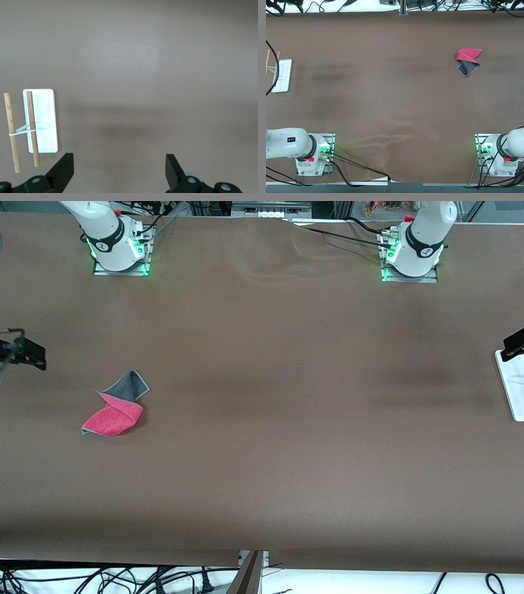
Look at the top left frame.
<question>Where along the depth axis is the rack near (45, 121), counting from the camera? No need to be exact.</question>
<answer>56 cm</answer>
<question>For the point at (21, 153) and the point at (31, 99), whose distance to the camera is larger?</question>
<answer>The point at (21, 153)</answer>
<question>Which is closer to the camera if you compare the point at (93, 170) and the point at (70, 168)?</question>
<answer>The point at (70, 168)</answer>
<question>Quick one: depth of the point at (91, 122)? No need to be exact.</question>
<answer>57 cm</answer>
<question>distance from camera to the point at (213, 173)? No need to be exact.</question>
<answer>62 cm</answer>
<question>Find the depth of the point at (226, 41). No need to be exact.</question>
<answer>54 cm</answer>
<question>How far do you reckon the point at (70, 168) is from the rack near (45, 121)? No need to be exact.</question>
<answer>49 cm</answer>
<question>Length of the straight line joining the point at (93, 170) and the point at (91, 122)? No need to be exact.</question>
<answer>19 cm</answer>
